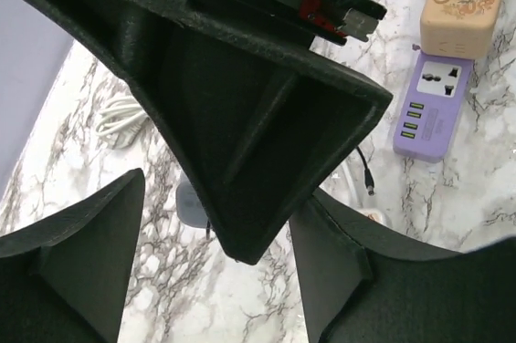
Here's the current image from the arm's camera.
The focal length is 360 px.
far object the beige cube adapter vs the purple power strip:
the purple power strip
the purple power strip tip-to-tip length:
10.7 cm
